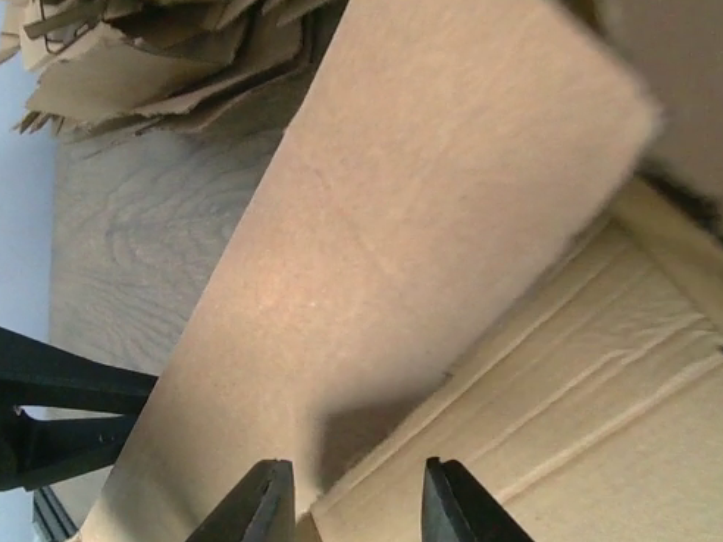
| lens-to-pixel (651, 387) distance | 5.6 inches. |
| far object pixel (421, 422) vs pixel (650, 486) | Pixel (421, 422). |
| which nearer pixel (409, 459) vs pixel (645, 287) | Pixel (645, 287). |
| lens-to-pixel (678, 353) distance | 5.4 inches. |
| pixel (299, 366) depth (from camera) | 3.8 inches. |
